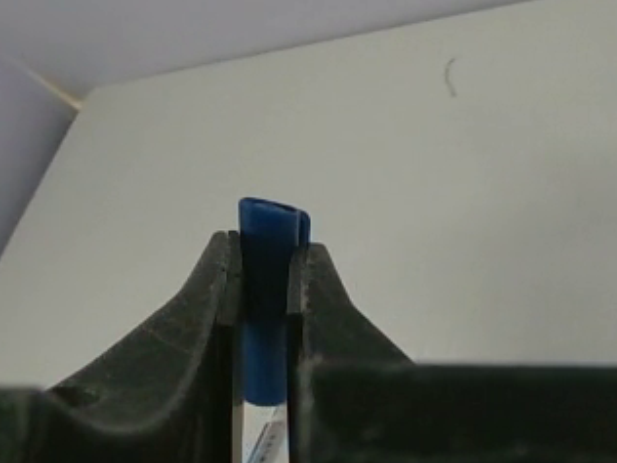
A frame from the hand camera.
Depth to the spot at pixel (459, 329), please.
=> It's about 415 mm away.
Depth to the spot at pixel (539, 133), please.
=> It's about 443 mm away.
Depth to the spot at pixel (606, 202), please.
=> It's about 397 mm away.
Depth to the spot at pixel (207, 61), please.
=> It's about 715 mm away.
